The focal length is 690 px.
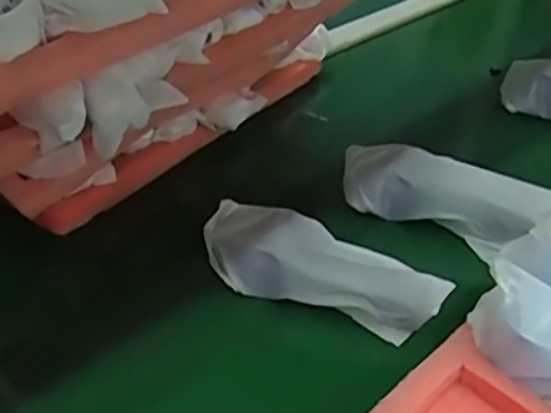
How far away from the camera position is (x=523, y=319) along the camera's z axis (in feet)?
1.56

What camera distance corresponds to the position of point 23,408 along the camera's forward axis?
0.74 metres

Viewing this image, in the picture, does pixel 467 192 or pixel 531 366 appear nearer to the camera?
pixel 531 366

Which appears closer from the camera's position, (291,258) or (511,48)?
(291,258)

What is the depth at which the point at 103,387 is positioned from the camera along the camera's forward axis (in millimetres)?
769

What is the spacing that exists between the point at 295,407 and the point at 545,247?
34.7cm

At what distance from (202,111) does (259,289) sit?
9.06 inches

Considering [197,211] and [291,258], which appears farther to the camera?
[197,211]

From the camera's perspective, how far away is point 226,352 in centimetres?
76.0

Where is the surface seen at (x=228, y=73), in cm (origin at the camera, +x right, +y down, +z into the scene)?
(-4.9, -13.8, 71.8)

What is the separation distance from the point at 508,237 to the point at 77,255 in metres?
0.44

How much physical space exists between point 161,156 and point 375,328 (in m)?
0.28

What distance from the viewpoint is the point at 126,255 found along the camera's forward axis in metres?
0.76

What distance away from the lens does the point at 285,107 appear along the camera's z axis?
2.762 feet

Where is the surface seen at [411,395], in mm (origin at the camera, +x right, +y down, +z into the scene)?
(92, 129, 475)

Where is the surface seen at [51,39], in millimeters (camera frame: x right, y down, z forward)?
(-165, -123, 503)

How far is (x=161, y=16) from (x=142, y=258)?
303mm

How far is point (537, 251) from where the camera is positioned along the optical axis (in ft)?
1.68

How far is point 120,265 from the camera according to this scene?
29.89 inches

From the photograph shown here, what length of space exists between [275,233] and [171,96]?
0.14 m

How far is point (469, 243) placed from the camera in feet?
2.14

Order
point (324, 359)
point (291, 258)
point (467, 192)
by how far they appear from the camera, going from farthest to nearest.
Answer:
point (324, 359)
point (467, 192)
point (291, 258)

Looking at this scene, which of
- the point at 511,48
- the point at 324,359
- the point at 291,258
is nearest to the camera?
the point at 291,258
